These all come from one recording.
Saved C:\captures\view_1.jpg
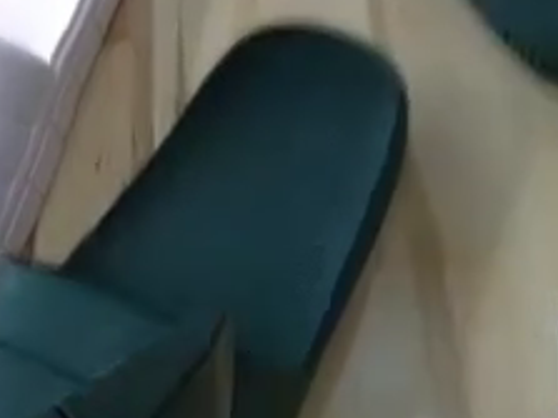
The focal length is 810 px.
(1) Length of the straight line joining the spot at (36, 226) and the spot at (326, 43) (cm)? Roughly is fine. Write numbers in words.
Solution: thirteen centimetres
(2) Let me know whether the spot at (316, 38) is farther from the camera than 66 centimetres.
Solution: no
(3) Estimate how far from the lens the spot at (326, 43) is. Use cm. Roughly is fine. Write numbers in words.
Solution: twenty-eight centimetres
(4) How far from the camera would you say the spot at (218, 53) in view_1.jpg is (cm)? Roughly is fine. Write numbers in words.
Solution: thirty-three centimetres
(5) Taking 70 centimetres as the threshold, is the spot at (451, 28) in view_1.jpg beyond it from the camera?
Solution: no
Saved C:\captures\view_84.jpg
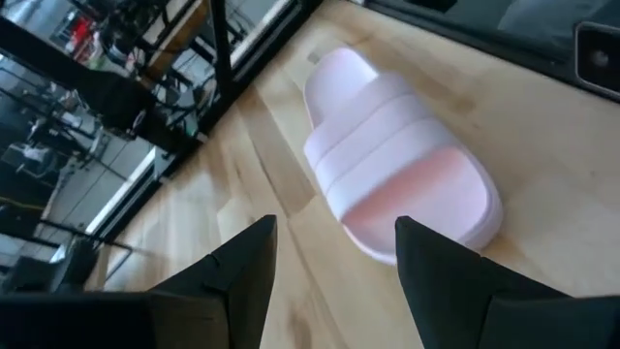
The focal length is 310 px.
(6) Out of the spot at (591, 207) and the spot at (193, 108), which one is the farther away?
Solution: the spot at (193, 108)
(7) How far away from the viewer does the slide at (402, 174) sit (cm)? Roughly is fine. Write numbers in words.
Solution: twenty-one centimetres
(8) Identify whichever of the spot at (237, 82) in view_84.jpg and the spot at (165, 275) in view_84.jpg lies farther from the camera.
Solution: the spot at (237, 82) in view_84.jpg
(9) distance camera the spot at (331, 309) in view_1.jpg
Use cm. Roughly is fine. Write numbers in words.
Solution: twenty-five centimetres
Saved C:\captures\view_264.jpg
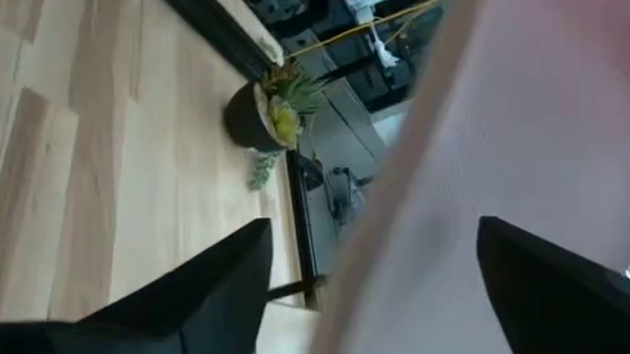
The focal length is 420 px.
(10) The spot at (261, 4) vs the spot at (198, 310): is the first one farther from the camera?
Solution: yes
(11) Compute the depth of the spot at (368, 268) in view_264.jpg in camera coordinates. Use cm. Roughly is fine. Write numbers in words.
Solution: ten centimetres
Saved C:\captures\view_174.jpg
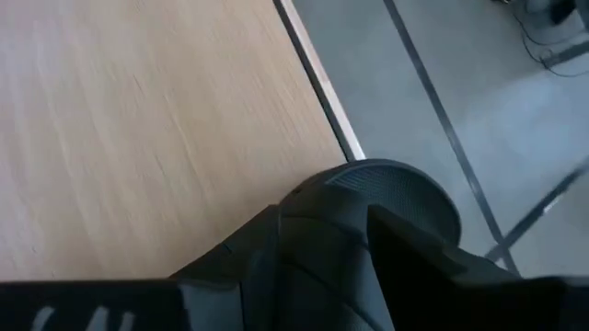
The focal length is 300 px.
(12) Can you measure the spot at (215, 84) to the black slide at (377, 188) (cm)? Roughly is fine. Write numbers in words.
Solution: ten centimetres
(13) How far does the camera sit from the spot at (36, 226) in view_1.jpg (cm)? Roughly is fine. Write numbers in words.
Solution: thirty-one centimetres
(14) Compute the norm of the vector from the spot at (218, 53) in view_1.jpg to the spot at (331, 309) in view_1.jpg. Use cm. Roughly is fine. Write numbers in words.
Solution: thirteen centimetres
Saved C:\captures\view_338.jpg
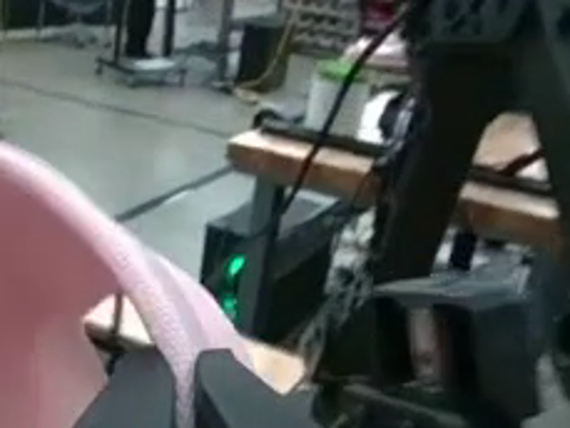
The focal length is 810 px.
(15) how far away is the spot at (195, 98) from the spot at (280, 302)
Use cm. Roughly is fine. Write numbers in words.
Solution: four hundred seventeen centimetres
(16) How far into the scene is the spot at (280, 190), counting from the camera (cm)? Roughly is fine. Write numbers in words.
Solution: one hundred ninety-two centimetres
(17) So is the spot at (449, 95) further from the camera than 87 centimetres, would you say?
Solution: no
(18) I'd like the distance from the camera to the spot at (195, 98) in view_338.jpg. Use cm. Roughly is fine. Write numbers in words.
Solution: six hundred fourteen centimetres
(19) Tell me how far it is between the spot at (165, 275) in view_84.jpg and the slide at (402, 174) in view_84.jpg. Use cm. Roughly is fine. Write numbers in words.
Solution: thirty-seven centimetres
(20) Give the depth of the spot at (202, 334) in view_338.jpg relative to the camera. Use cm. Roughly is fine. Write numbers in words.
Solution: eleven centimetres
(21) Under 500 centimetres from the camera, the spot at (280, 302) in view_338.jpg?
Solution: yes
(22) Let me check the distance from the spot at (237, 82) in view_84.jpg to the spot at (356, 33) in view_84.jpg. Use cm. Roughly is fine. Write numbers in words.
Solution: twenty-three centimetres
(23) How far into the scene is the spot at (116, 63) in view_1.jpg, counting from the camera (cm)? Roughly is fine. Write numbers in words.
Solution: thirty-four centimetres
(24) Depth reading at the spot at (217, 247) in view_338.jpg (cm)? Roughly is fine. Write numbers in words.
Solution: two hundred thirty-two centimetres
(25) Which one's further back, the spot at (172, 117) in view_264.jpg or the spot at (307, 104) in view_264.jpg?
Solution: the spot at (307, 104) in view_264.jpg
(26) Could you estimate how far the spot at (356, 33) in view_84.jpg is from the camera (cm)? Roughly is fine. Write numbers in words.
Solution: forty centimetres
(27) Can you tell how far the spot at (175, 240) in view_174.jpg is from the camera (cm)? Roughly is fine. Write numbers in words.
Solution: thirteen centimetres
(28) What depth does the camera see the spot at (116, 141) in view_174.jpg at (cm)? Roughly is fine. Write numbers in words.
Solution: thirteen centimetres
